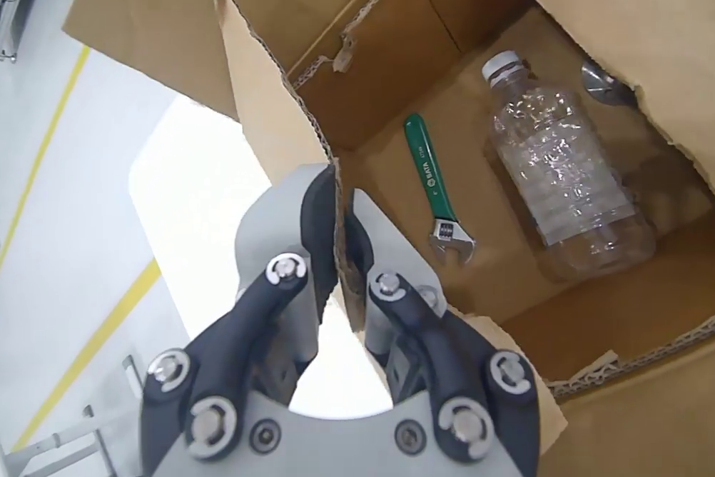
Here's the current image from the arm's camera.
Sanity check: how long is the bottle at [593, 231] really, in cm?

18.7 cm

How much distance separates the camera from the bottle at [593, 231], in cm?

24.1 cm

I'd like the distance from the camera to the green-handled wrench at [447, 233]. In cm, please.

32.7 cm

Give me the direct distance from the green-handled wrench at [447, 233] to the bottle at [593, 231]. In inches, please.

4.7 in

